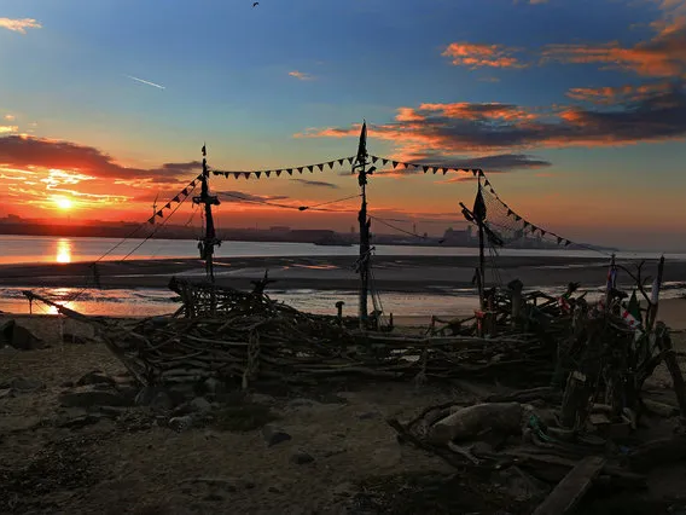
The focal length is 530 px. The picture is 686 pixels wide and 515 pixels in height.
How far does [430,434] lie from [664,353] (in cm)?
325

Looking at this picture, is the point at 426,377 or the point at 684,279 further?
the point at 684,279

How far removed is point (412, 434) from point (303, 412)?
7.41ft

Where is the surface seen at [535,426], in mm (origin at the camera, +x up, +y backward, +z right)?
(-2233, -7036, 2547)

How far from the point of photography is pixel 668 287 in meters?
44.5

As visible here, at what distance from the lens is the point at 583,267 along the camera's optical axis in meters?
70.7

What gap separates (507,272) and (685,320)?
3453 cm

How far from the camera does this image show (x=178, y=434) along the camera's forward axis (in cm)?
799

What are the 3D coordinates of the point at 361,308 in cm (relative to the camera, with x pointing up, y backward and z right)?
(-138, -1412, 50)

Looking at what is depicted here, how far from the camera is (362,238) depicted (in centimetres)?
1609

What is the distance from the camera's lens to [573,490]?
18.0 ft

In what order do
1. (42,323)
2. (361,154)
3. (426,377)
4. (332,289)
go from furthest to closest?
(332,289), (42,323), (361,154), (426,377)

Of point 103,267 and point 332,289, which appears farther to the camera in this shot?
point 103,267

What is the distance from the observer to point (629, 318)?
7473 mm

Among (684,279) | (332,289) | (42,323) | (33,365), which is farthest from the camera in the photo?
(684,279)

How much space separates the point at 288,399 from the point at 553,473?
512 cm

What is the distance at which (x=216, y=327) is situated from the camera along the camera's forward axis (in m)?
11.1

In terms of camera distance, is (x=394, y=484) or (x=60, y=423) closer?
(x=394, y=484)

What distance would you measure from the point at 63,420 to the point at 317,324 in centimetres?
500

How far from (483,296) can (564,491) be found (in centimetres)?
668

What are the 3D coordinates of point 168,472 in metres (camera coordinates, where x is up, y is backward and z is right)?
(-2.73, -6.62, -2.22)

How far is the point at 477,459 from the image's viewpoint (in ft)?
21.5

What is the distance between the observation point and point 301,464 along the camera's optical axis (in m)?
6.94
